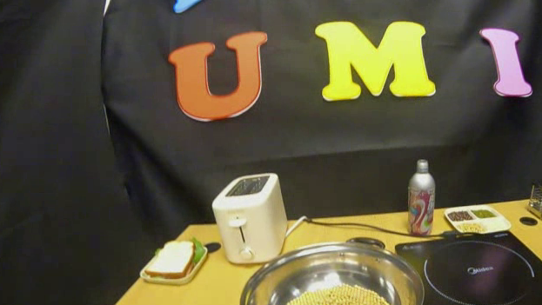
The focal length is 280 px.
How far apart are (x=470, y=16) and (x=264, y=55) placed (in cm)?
70.0

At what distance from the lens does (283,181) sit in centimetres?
81.6

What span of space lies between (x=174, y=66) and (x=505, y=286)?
97.7cm

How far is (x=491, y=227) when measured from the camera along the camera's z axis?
0.453 m

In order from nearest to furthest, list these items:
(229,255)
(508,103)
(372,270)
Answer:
(372,270)
(229,255)
(508,103)

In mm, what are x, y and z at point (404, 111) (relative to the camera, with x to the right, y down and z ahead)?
(380, -151, 748)

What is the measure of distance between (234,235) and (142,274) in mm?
239

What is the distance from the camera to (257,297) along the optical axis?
349 mm

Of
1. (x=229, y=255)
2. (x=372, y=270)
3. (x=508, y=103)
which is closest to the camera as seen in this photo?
(x=372, y=270)

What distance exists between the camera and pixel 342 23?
746 millimetres

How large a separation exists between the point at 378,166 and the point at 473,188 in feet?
1.098

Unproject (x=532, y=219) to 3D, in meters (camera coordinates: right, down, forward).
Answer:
(0.644, 0.157, 0.445)

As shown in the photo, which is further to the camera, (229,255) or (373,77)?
(373,77)

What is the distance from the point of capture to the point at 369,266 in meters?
0.389

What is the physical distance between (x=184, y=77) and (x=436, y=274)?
0.835 metres

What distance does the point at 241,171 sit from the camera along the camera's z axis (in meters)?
0.827

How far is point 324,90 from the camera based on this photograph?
2.563 feet

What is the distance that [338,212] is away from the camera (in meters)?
0.806

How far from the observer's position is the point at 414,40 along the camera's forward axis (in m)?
0.722

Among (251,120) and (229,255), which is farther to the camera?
(251,120)

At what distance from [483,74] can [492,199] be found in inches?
18.65

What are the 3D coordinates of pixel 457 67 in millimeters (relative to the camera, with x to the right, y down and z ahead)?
(546, -338, 695)
